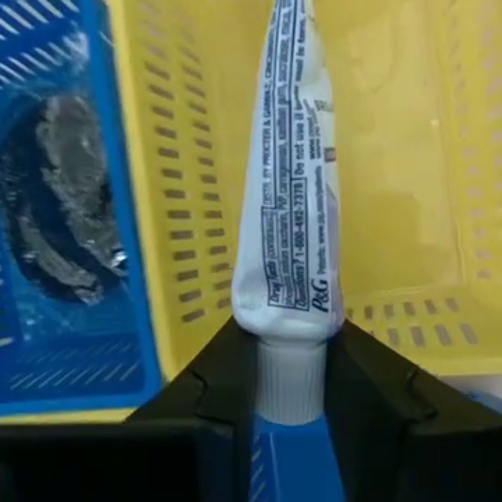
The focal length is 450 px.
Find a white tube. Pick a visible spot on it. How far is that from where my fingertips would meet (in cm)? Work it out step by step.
Where the fingertips would meet: at (282, 330), depth ≈ 10.9 cm
White tube: at (287, 293), depth ≈ 8.6 cm
Ahead = object depth - fingertip depth = 8.6 - 10.9 = -2.3 cm
Right of the fingertips ≈ -0.1 cm
Down from the fingertips ≈ -1.1 cm
Total distance = sqrt(ahead^2 + right^2 + down^2) = sqrt((-2.3)^2 + (-0.1)^2 + (-1.1)^2) = 2.6 cm
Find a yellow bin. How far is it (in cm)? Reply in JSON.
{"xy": [455, 279], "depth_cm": 16.4}
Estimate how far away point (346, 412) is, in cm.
7.9
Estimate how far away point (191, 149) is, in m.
0.17
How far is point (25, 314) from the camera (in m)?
0.22
